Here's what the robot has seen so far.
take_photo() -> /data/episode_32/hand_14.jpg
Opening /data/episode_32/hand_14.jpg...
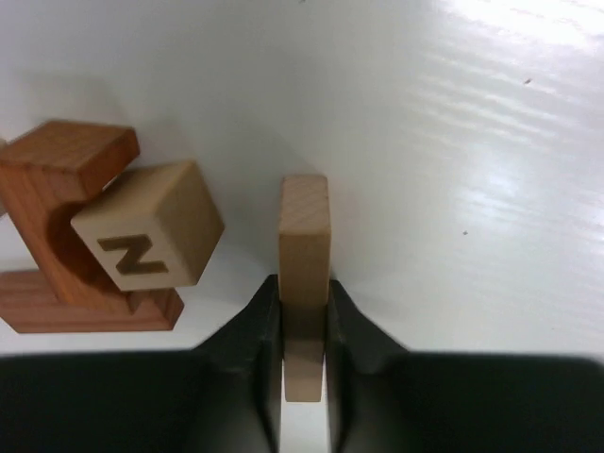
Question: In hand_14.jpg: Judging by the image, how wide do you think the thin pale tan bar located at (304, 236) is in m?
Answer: about 0.015 m

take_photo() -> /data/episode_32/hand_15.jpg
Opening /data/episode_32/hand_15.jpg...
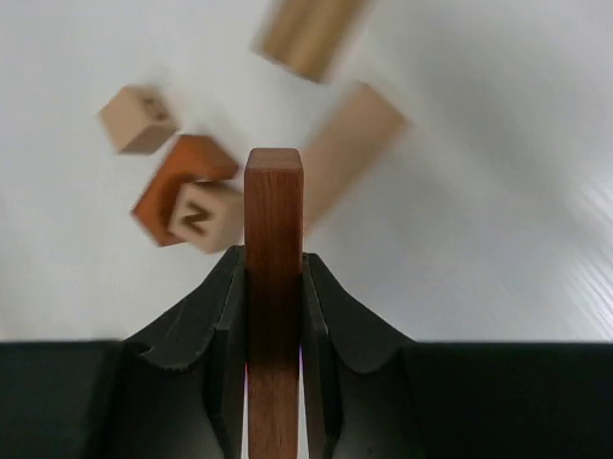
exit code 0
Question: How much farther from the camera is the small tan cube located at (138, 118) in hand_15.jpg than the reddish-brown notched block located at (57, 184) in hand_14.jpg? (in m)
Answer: 0.172 m

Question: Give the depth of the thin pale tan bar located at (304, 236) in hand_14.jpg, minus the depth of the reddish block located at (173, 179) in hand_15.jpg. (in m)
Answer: -0.159 m

